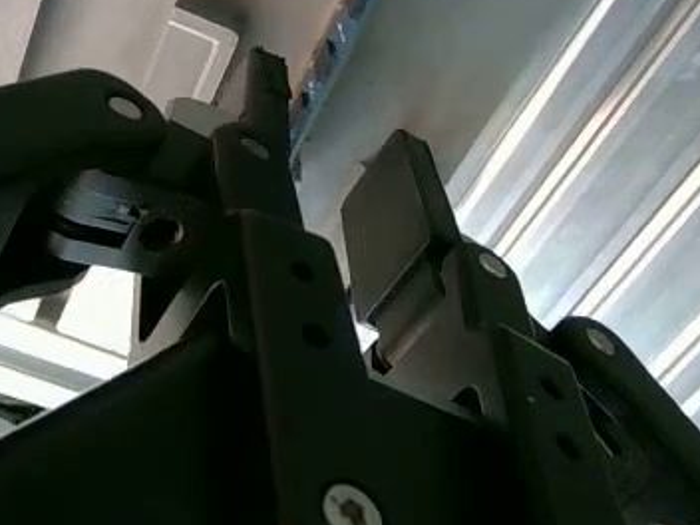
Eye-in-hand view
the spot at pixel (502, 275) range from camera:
12.9 cm
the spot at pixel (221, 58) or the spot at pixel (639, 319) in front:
the spot at pixel (221, 58)
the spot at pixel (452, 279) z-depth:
12.6 cm
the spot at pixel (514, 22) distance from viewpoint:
20.4 cm
